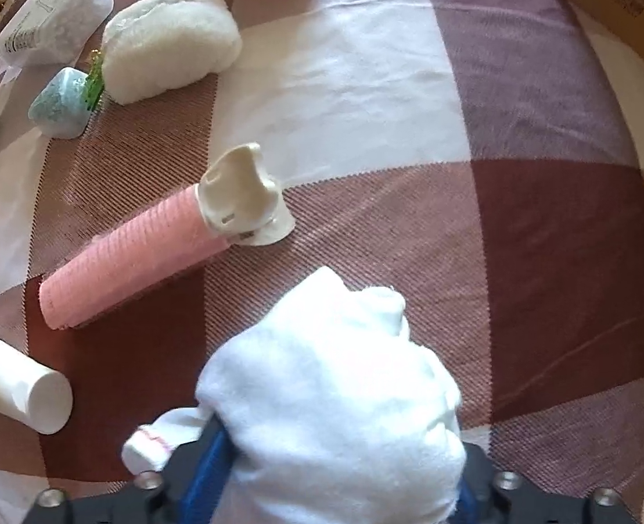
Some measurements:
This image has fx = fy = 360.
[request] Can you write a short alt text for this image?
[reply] A robot gripper at a bunched-up white cloth on a checked fabric surface, with several small items nearby.
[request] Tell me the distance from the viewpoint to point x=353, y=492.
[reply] About 7.2 cm.
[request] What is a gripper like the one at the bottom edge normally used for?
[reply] It is used for grasping, holding and moving objects.
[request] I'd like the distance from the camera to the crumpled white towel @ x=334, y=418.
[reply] Somewhere near 7.7 cm.
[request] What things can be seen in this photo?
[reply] A bundled white cloth, a pink cylinder with a cream end, a white cylinder, a fluffy white item, a small pale-blue object, a clear container and a checked cloth are in view, along with part of the gripper.
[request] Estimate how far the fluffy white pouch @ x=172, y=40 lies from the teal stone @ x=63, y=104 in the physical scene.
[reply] It comes to 6.7 cm.
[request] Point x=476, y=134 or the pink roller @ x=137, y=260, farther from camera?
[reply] The more distant is point x=476, y=134.
